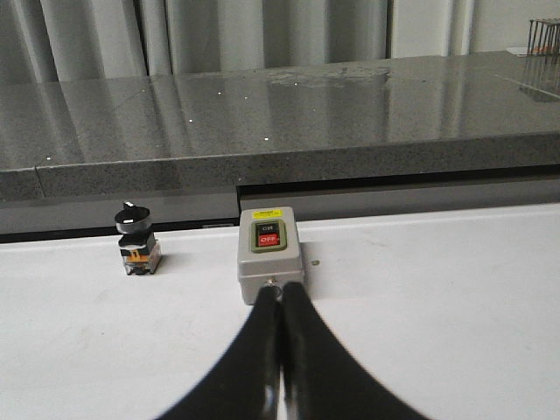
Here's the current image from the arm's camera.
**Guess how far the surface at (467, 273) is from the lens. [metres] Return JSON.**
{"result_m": 0.422}

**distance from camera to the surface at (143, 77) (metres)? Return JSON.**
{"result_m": 1.027}

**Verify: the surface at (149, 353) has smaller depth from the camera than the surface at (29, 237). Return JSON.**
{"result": true}

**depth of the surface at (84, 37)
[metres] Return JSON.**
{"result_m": 1.036}

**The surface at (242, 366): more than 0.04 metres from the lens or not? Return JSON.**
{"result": true}

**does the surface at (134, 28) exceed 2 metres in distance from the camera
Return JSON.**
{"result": false}

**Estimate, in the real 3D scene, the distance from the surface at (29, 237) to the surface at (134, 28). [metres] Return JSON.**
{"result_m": 0.639}

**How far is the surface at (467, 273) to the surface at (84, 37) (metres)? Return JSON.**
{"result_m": 1.001}

